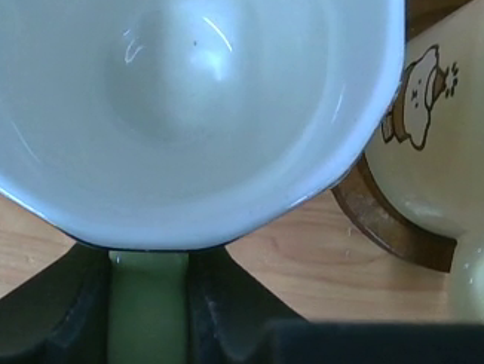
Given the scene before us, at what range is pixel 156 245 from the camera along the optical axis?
9.1cm

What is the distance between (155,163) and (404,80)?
101mm

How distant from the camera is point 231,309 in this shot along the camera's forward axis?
0.279 feet

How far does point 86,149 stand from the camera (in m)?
0.107

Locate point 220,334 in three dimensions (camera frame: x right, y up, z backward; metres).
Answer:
(-0.003, -0.019, -0.072)

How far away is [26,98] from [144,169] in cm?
2.6

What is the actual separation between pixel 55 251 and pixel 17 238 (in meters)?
0.015

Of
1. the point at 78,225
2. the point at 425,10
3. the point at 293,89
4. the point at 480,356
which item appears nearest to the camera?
the point at 480,356

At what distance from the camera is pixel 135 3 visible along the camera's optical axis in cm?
11.9

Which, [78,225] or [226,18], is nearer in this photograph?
[78,225]

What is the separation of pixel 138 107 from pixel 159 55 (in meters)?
0.012

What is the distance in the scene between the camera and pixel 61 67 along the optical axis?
0.111 metres

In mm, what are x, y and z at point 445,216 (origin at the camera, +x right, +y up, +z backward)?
(63, -10, -189)

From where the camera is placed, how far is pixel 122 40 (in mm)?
119

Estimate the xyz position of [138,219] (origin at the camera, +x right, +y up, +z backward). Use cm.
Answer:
(-1.7, -0.6, -9.2)

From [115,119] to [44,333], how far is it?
5.6 centimetres

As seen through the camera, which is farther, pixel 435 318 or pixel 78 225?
pixel 435 318

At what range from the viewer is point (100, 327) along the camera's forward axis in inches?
3.49

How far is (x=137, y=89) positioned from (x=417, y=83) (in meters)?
0.089

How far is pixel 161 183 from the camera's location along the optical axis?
0.349 feet

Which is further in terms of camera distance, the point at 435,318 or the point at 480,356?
the point at 435,318

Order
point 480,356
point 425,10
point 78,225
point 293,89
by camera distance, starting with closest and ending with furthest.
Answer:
point 480,356 → point 78,225 → point 293,89 → point 425,10

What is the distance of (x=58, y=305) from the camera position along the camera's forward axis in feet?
0.274
